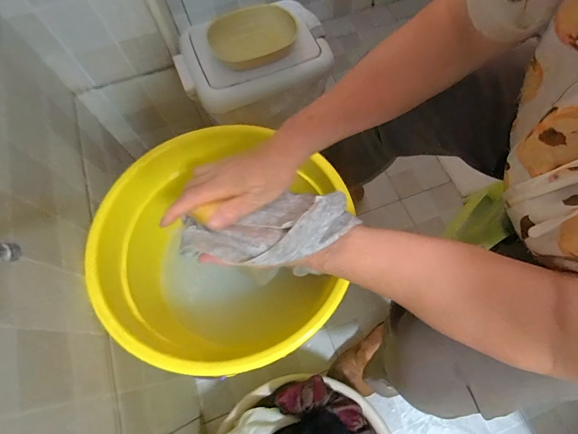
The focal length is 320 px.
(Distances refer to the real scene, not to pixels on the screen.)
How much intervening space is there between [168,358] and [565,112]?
1.523 ft

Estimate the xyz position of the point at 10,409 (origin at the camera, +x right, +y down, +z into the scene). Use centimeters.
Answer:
(-23.5, 16.3, 29.1)

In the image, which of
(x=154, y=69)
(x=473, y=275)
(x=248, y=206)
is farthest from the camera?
(x=154, y=69)

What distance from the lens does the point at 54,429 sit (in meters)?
0.325

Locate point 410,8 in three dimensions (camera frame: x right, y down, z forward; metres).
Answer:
(0.432, -0.734, 1.117)

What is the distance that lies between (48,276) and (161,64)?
433 millimetres

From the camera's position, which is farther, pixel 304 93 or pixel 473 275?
pixel 304 93

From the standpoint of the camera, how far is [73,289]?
0.418m

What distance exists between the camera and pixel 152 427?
483 millimetres

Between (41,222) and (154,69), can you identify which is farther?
(154,69)

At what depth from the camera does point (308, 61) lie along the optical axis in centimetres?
56.0

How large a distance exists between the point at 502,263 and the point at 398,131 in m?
0.252

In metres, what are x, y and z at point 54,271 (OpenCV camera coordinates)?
(-0.270, 0.063, 0.394)

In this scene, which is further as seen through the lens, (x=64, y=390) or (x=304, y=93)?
(x=304, y=93)

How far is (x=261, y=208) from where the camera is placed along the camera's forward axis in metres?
0.343

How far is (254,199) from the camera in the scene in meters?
0.333

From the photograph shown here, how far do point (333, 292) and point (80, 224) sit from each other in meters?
0.371

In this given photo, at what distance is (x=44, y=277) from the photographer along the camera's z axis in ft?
1.233

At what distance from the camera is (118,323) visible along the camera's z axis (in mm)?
425

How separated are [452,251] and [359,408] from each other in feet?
1.306

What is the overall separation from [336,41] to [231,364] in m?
0.998

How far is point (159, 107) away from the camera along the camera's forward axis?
0.712 meters

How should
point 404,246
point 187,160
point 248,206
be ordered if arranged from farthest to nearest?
point 187,160 > point 248,206 > point 404,246
